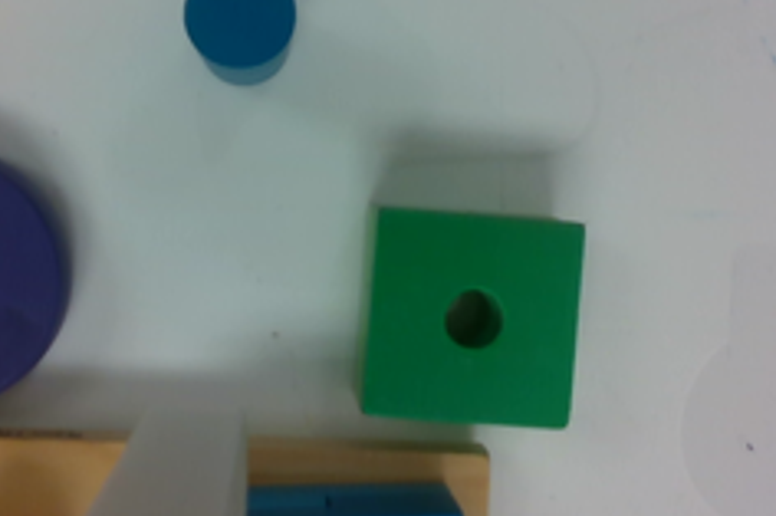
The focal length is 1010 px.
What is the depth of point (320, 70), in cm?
31.8
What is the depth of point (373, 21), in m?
0.32
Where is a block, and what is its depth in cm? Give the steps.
Position in the image: (468, 340)
Opposite edges: (462, 423), (479, 213)
Size in pixels = √((479 − 462)² + (423 − 213)²) = 211 px
True size ≈ 6.1 cm
Depth = focal length × true size ÷ size in pixels = 1010 × 6.1 ÷ 211 = 29.2 cm
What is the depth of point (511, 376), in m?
0.29
